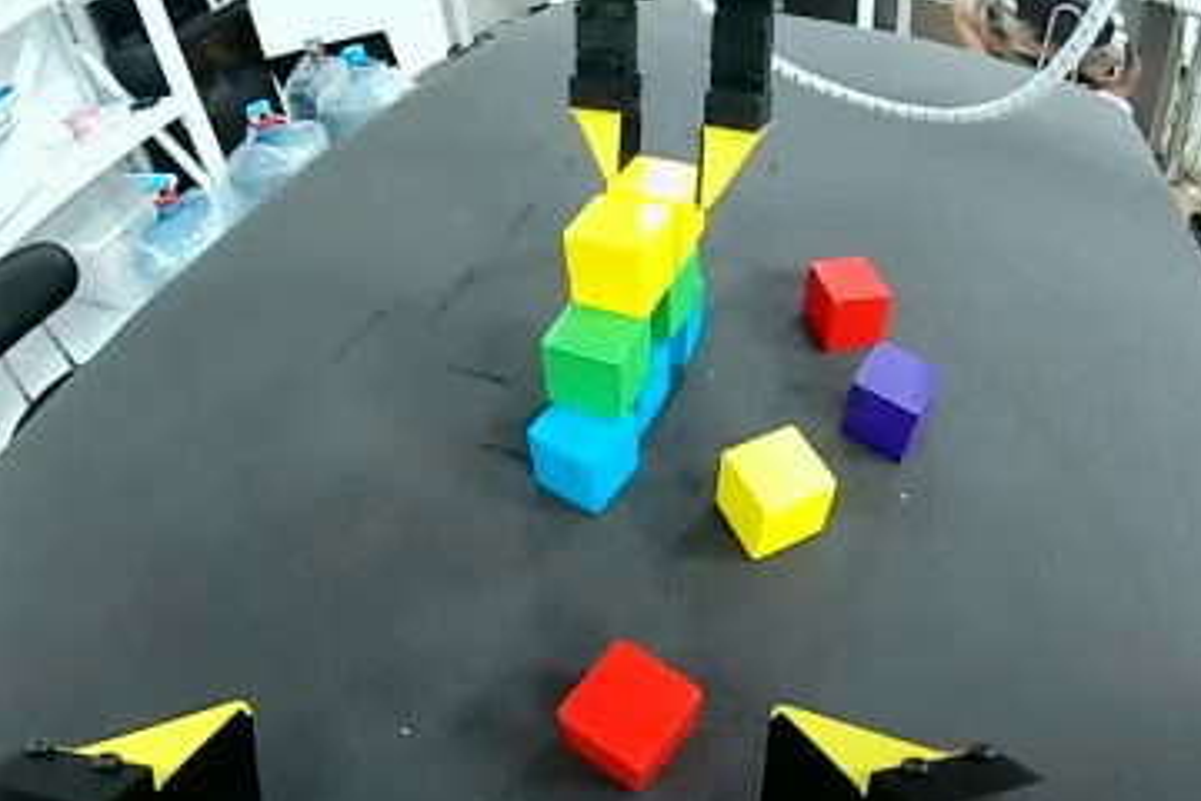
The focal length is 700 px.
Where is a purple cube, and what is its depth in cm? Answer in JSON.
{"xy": [892, 392], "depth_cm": 24.1}
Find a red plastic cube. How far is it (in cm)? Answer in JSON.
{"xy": [632, 709], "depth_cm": 18.7}
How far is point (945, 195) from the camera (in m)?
0.372
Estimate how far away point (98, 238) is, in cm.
136.8
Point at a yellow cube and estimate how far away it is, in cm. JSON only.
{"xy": [775, 478], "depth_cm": 22.7}
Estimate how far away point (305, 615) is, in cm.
25.8
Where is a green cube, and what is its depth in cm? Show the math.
Position in the image: (595, 352)
Opposite edges: (540, 348), (644, 374)
Span in pixels = sqrt((644 - 540)**2 + (374 - 348)**2) = 107 px
Actual span ~ 3.7 cm
Distance = focal length * actual span / span in pixels = 700 * 3.7 / 107 = 24.2 cm
